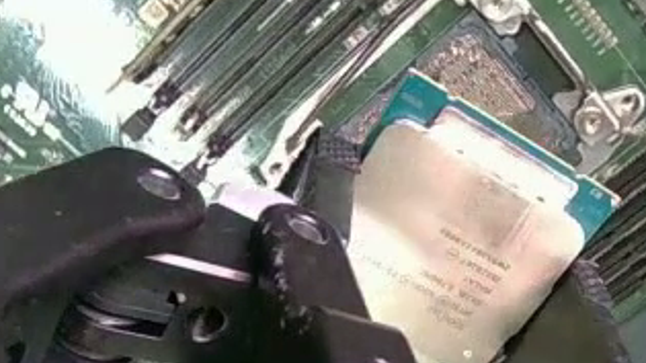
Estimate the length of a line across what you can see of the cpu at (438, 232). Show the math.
Real size ≈ 4.3 cm
Endpoints: (353, 177), (542, 300)
Size in pixels = √((542 − 353)² + (300 − 177)²) = 225 px
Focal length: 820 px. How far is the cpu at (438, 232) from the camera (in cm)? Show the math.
Distance = focal length × real size / size in pixels = 820 × 4.3 / 225 = 15.7 cm
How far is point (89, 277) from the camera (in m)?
0.09
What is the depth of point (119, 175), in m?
0.10
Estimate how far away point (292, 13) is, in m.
0.23
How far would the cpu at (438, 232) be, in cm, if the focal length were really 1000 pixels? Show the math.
Distance = focal length × real size / size in pixels = 1000 × 4.3 / 225 = 19.1 cm
